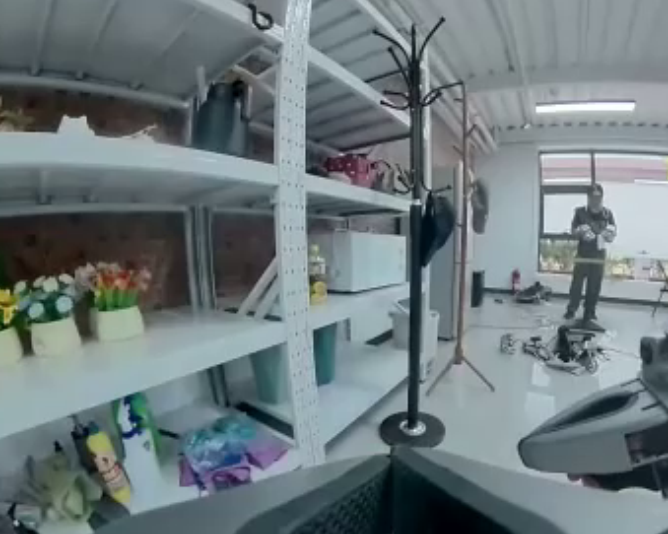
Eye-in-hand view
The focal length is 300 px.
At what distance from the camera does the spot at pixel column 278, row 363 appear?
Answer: About 43.6 inches
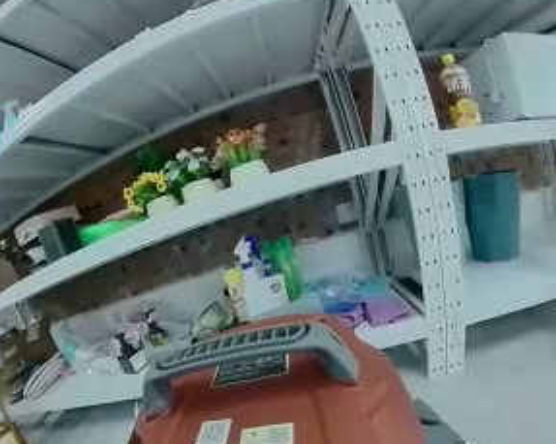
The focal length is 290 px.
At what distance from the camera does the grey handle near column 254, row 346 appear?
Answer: About 6.1 inches
